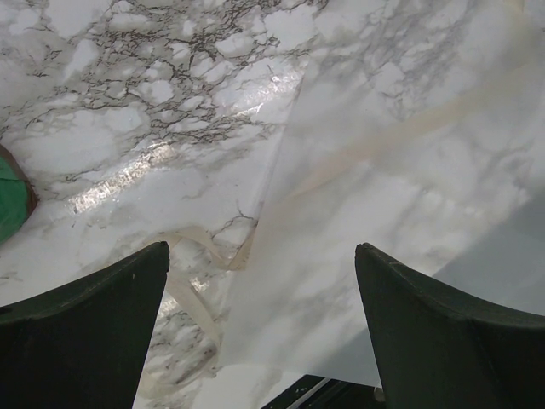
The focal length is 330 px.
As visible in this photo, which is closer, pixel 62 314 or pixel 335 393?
pixel 62 314

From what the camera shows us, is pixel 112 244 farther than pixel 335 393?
No

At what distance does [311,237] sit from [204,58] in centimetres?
22.3

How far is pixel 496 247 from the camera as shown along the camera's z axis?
0.477 metres

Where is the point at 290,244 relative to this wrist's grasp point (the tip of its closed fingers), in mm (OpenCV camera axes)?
(25, 23, 232)

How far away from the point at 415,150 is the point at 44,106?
407 mm

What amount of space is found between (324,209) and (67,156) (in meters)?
0.268

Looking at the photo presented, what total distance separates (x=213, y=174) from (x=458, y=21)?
371 mm

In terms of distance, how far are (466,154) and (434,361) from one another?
44.3 cm

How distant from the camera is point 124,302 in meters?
0.107

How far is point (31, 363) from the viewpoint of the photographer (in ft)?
0.218

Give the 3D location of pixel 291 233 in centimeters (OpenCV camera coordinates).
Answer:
(1.9, 2.8, 38.1)

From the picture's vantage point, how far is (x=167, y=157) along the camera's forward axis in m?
0.334

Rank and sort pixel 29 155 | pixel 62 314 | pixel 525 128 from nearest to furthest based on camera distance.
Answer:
1. pixel 62 314
2. pixel 29 155
3. pixel 525 128

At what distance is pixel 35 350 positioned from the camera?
0.221 ft

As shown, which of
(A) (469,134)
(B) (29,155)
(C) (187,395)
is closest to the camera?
(B) (29,155)

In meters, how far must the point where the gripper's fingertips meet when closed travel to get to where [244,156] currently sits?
0.222

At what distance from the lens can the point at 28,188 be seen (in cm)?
28.7

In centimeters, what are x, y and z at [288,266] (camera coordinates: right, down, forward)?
(1.5, 6.6, 38.3)

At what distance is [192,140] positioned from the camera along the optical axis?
1.114 feet

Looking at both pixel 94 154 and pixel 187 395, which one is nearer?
pixel 94 154

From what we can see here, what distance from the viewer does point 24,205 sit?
0.906 feet

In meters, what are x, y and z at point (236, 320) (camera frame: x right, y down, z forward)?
(-0.043, 0.125, 0.370)

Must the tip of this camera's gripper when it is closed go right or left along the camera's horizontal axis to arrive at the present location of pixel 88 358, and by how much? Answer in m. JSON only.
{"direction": "left", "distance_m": 0.043}

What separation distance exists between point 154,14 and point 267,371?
1.307ft

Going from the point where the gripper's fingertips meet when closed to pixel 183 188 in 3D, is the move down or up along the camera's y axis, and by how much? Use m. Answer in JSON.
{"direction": "up", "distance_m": 0.039}

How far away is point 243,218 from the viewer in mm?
362
